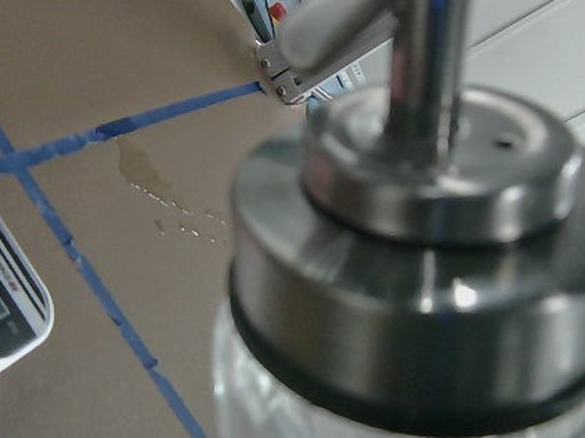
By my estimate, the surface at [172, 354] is 37.2 cm from the camera.
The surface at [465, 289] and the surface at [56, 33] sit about 34.8 cm from each other.
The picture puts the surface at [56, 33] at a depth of 42.0 cm.
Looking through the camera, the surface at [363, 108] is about 21.3 cm away.
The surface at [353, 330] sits 16.9 cm from the camera.
